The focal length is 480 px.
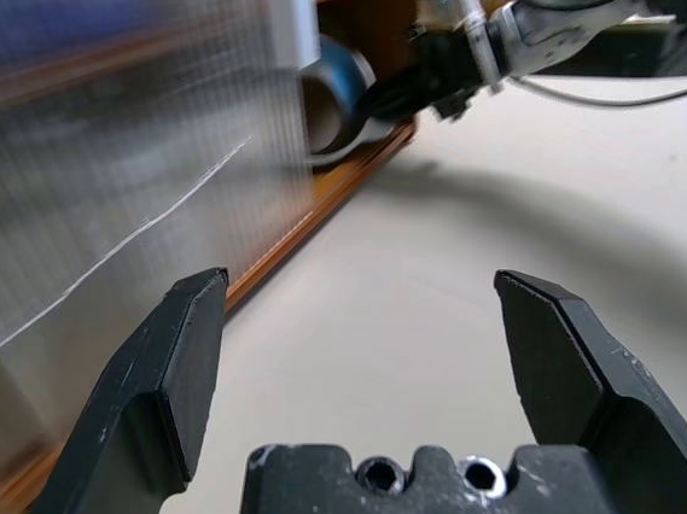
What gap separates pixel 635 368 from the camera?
7.2cm

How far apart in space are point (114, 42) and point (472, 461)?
222mm

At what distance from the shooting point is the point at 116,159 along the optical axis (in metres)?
0.22

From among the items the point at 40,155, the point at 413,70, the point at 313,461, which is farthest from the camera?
the point at 413,70

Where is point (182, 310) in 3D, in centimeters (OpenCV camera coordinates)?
(-2.7, 0.9, 8.0)

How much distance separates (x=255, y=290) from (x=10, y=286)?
0.520 ft

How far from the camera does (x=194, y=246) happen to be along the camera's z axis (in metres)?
0.27

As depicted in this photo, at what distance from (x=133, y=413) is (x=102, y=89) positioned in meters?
0.19

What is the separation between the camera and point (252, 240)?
31.0cm

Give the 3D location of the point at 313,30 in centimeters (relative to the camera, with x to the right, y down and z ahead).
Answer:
(-1.8, -13.9, 28.9)

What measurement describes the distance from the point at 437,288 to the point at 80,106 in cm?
22.2

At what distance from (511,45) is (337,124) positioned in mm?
148

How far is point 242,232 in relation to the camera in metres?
0.30

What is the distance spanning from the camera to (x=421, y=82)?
0.40 m

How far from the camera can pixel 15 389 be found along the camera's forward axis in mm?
195

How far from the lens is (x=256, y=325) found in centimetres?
29.4

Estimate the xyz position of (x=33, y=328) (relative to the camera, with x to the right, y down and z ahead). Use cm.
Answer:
(-13.2, 3.1, 19.7)

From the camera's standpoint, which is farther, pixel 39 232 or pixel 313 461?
pixel 39 232

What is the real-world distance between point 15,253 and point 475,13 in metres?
0.34

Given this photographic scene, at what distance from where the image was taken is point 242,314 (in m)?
0.30

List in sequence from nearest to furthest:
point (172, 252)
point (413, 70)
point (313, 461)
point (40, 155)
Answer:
point (313, 461), point (40, 155), point (172, 252), point (413, 70)

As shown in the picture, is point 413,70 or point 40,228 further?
point 413,70

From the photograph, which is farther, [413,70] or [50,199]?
[413,70]
